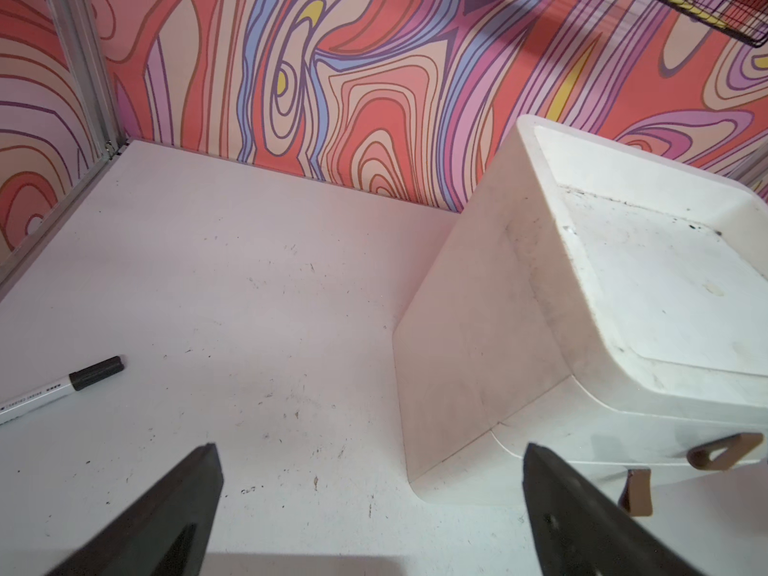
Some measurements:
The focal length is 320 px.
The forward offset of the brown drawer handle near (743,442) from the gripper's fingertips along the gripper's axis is seven centimetres.
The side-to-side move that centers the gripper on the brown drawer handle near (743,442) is twenty-two centimetres to the right.
